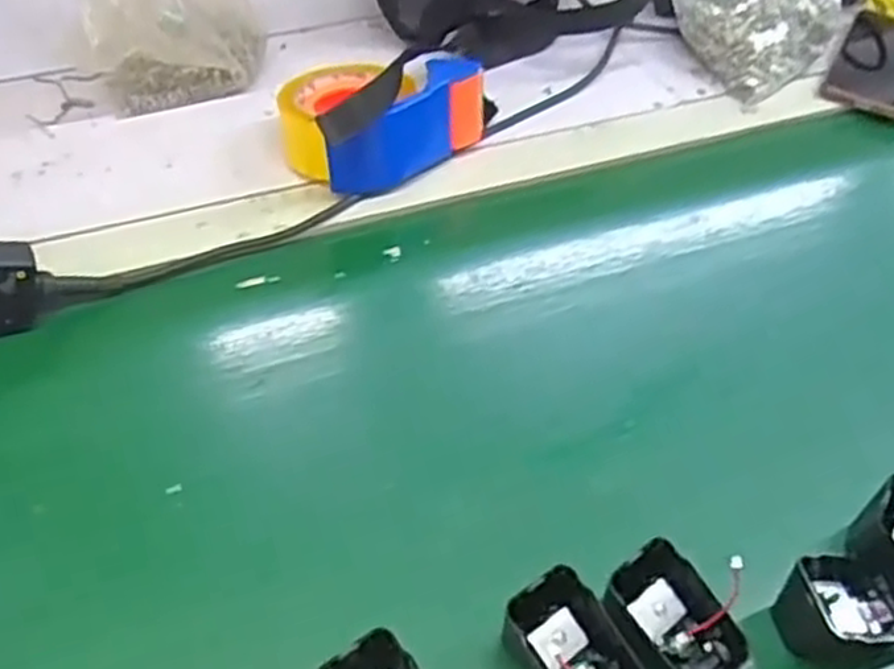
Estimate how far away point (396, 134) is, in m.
0.675
